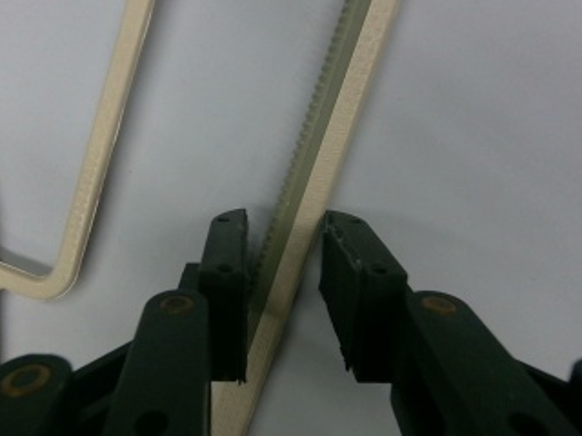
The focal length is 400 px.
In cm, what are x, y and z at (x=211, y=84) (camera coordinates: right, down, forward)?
(-2.1, -3.6, 10.3)

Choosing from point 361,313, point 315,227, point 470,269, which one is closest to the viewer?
point 361,313

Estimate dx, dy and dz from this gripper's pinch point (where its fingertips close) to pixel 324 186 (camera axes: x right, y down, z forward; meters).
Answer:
(0.010, -0.014, -0.018)

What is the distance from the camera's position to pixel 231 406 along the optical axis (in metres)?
0.097

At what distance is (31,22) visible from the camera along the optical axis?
98 millimetres

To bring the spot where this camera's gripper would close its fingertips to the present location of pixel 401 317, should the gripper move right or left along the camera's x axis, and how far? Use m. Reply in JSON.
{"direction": "right", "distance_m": 0.021}

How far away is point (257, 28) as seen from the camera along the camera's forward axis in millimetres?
103

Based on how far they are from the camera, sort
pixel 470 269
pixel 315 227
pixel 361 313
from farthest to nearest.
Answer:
pixel 470 269, pixel 315 227, pixel 361 313

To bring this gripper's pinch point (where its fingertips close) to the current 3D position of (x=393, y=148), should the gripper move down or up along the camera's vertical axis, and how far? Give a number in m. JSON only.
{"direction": "up", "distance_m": 0.025}

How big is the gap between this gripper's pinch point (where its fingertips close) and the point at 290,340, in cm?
2.9

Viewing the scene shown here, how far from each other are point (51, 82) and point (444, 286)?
121mm

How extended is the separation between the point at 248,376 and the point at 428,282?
5.5cm

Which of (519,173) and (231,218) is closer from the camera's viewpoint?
(231,218)

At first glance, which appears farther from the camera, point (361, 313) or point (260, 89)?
point (260, 89)

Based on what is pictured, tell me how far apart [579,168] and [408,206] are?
46mm

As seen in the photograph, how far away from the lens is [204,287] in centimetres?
6.8

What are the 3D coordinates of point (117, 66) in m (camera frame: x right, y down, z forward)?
(-0.046, -0.041, 0.101)

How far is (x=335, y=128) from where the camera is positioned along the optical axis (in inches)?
4.12

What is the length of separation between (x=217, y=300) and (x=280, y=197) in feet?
0.121

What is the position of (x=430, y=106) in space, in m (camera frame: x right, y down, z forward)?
(0.036, -0.030, 0.108)

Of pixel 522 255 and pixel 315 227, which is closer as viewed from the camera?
pixel 315 227

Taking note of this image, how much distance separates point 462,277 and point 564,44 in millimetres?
66

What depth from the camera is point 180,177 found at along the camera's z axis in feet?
0.346

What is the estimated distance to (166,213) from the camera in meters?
0.106

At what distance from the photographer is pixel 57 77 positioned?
10.0 centimetres

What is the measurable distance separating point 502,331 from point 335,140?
72mm

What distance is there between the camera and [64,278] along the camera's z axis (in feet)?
0.344
